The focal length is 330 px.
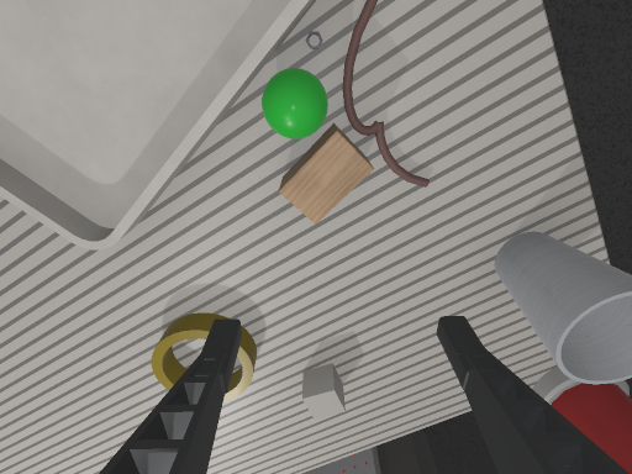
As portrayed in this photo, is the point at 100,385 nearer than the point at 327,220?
No

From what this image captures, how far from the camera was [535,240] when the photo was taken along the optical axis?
0.867 ft

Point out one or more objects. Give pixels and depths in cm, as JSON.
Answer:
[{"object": "block", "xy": [325, 174], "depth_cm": 21.8}, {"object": "ball", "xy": [294, 103], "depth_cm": 19.4}, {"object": "cube", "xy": [324, 391], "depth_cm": 31.7}, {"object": "nut", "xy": [310, 35], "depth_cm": 21.2}, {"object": "cup", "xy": [564, 298], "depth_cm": 20.6}]

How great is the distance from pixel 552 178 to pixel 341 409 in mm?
278

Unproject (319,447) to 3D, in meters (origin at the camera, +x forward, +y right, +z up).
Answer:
(0.407, 0.004, -0.259)

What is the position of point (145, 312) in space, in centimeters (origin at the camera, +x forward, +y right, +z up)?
(31.5, -16.3, -7.2)

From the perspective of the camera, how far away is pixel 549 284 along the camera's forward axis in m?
0.221

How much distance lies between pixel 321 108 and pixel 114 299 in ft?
0.846

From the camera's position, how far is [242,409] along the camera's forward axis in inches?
14.78

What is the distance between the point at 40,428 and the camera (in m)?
0.388

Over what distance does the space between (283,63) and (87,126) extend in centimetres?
14.8

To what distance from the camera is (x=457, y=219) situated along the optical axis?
0.899ft

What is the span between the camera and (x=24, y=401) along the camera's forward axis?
36.8 cm

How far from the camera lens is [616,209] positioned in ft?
3.301

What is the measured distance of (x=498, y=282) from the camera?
30.2cm

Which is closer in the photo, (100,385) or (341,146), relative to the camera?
(341,146)

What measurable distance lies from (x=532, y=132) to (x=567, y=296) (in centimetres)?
12.1

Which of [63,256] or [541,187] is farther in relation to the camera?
[63,256]
